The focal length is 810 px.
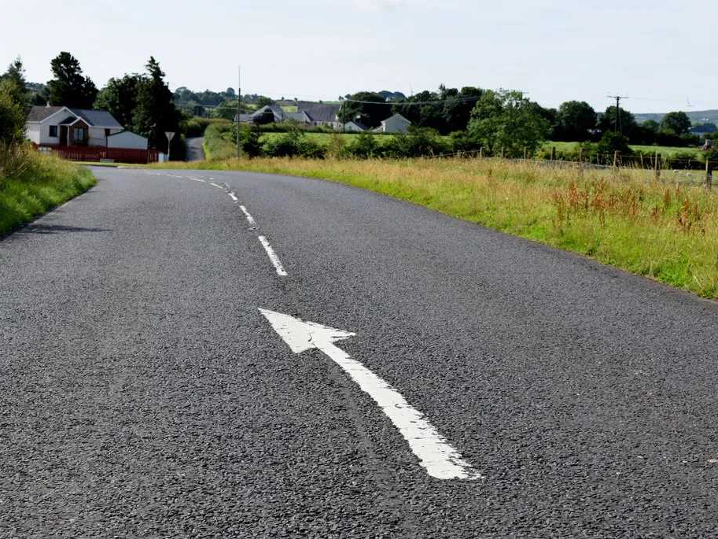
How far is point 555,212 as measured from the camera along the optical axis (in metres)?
16.4

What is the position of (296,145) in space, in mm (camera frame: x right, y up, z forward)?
(-5161, 10128, 66205)

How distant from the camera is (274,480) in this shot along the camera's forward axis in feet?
12.9

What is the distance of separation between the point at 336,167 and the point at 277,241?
21855 mm

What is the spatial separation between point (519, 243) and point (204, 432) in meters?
10.2

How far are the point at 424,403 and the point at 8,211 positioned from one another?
12.2 meters

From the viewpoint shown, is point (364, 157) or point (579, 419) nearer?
point (579, 419)

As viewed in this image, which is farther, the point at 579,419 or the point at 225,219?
the point at 225,219

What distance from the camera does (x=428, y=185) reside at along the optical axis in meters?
23.8

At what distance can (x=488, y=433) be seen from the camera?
15.3ft

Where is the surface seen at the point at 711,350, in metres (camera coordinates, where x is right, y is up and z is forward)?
(3.00, -0.69, 6.90)

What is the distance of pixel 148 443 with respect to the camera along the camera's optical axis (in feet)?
14.4

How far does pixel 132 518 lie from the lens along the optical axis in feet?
11.6

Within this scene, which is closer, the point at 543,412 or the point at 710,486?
the point at 710,486

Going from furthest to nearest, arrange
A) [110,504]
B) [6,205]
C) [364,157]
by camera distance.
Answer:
[364,157] > [6,205] > [110,504]

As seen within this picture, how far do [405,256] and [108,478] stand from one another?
8413 mm

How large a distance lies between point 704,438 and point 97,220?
13.1 m

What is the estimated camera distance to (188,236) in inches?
530

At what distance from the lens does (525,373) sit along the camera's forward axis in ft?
19.5

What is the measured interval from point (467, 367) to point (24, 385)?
312cm

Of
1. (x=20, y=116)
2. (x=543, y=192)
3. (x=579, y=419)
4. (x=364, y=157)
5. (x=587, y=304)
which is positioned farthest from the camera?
(x=364, y=157)

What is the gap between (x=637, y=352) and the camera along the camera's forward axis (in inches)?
264

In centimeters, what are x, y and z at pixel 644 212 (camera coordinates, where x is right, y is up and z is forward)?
(537, 108, 1524)
